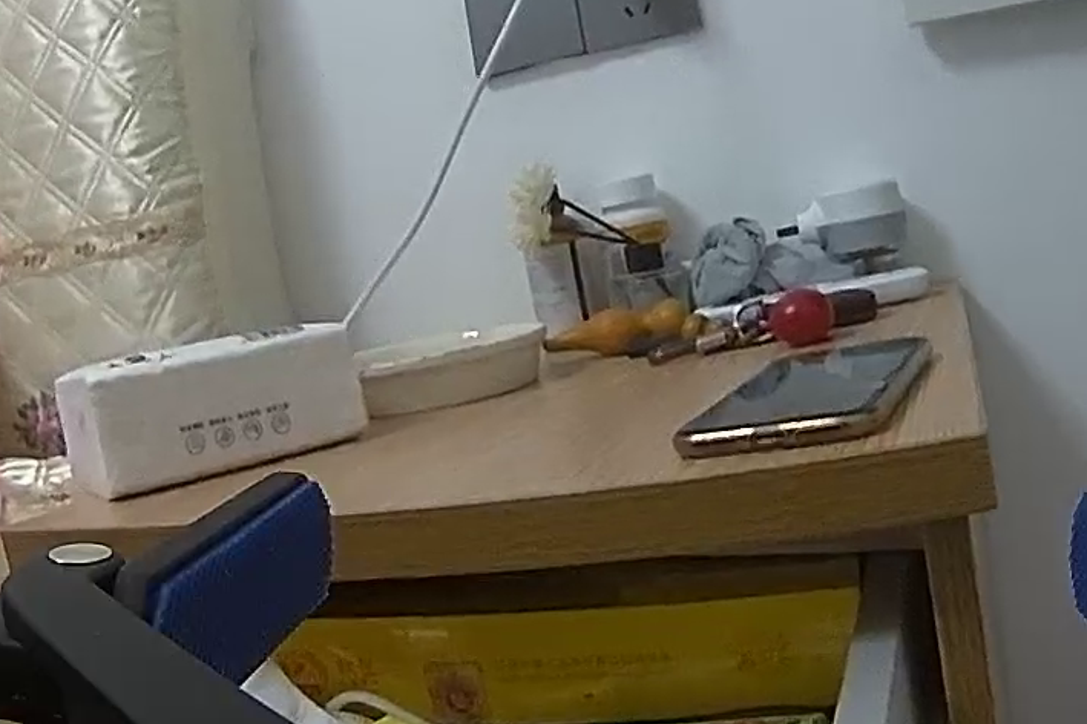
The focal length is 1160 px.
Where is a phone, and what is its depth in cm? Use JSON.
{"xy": [842, 391], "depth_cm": 39.7}
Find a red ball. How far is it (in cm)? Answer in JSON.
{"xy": [799, 316], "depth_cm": 59.3}
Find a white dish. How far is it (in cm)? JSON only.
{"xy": [442, 371], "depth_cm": 60.1}
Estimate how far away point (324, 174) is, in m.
0.878
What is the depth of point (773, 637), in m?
0.413
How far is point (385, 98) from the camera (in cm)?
86.4
